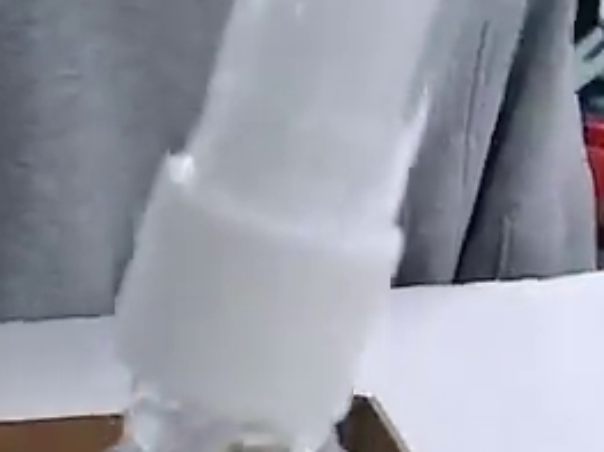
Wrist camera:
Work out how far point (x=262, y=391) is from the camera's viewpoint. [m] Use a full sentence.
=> The camera is separated from point (x=262, y=391) by 0.086 metres.
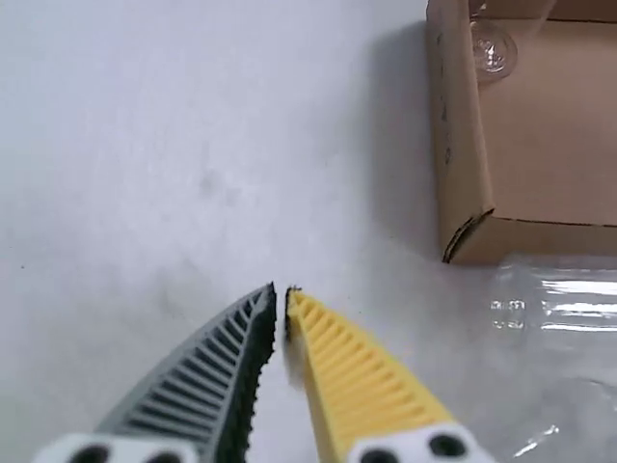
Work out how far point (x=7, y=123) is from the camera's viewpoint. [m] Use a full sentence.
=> The camera is separated from point (x=7, y=123) by 0.233 metres.
